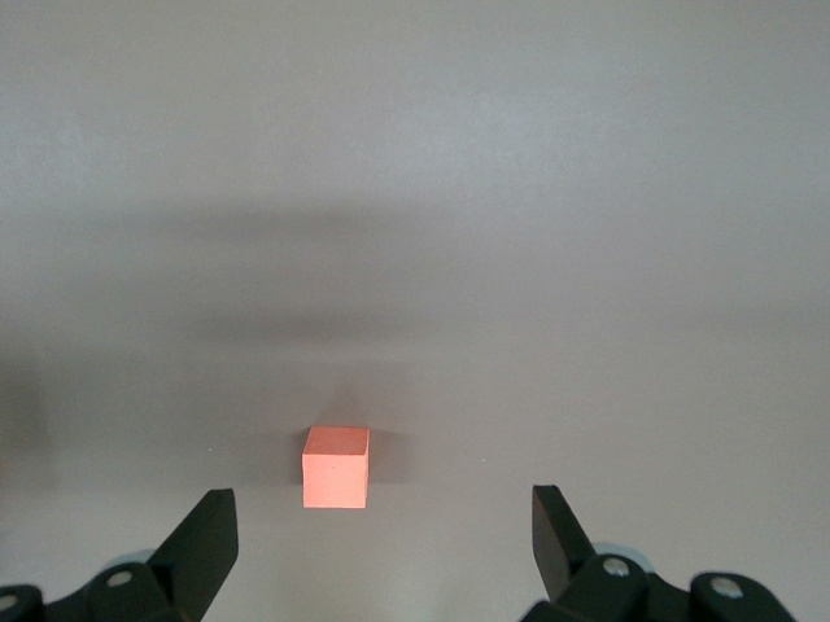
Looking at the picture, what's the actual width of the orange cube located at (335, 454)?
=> about 6.3 cm
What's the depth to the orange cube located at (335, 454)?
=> about 48.9 cm
